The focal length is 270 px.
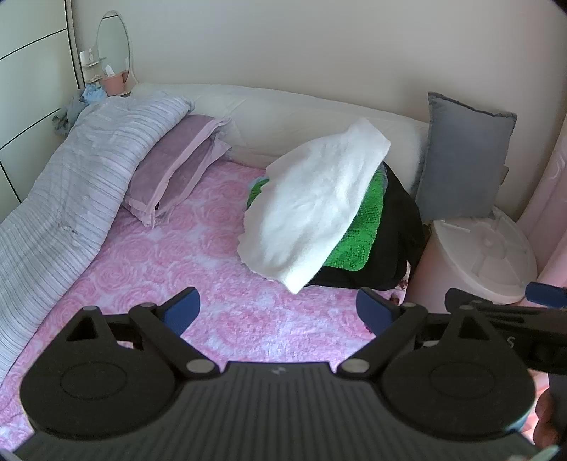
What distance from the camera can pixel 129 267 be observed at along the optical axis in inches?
27.47

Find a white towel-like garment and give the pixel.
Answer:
[315, 206]

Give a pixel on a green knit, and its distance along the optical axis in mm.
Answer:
(358, 234), 585 mm

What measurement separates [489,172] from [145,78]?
5.738 feet

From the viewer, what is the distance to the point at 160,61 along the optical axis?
44.44 inches

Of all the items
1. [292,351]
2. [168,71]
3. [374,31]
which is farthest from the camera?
[168,71]

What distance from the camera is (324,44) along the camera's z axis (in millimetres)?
827

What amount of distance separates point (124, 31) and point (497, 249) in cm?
214.7

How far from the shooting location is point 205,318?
59.9cm

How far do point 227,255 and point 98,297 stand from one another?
0.411 m

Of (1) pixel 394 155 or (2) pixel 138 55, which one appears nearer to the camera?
(1) pixel 394 155

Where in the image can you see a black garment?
[393, 245]

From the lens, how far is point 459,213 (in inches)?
31.39

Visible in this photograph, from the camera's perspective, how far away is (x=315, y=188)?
606 millimetres

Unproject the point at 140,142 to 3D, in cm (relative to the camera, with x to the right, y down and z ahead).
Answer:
(-44.9, -27.5, 75.3)

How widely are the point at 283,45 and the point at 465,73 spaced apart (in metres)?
0.715

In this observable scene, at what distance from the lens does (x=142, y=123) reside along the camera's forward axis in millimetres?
776

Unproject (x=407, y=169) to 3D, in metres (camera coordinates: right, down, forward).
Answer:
(0.440, -0.196, 0.815)

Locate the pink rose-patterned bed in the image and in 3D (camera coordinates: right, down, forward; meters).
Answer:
(220,255), at (-0.164, 0.082, 0.735)

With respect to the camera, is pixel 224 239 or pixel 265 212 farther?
pixel 224 239

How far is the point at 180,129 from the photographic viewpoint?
34.29 inches
